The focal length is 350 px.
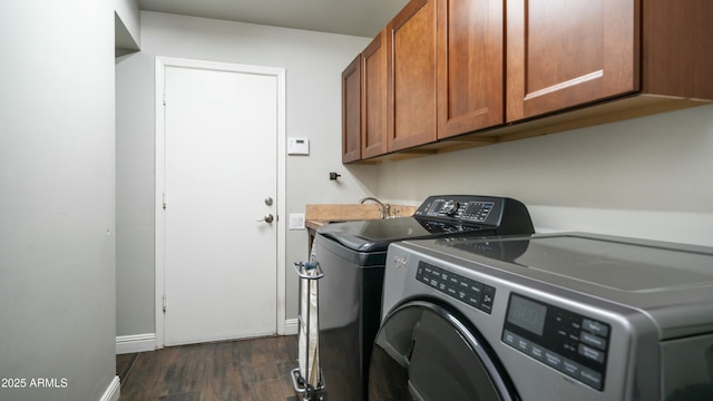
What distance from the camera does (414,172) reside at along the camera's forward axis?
7.95ft

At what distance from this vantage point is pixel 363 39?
3004 mm

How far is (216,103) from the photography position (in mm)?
2689

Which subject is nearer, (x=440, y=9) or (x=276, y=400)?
(x=440, y=9)

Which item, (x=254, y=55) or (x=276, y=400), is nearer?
(x=276, y=400)

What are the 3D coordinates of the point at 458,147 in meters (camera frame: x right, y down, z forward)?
(0.54, -0.28, 1.89)

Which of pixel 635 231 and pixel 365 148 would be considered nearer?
pixel 635 231

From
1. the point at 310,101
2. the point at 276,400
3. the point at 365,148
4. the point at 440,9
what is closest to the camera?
the point at 440,9

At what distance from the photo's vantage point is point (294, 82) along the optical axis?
286cm

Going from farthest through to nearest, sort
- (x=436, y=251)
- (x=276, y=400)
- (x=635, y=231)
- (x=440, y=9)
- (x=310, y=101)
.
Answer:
(x=310, y=101), (x=276, y=400), (x=440, y=9), (x=635, y=231), (x=436, y=251)

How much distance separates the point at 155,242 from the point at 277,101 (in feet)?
4.57

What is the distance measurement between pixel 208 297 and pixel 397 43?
7.25 feet

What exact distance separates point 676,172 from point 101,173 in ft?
7.41

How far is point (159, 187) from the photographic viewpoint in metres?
2.56

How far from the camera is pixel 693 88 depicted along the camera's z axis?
821 millimetres

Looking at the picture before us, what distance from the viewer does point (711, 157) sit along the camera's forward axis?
34.8 inches

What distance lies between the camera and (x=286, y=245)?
284 cm

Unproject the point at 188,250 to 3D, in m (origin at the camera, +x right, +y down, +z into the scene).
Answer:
(-1.25, 0.37, 2.64)

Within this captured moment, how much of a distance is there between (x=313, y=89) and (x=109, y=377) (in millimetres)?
2309

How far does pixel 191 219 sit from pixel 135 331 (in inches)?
34.3

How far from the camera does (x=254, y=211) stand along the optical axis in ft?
9.11

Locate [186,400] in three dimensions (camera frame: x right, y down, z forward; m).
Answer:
(-0.92, 1.09, 1.92)

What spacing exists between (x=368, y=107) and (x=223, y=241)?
1481mm
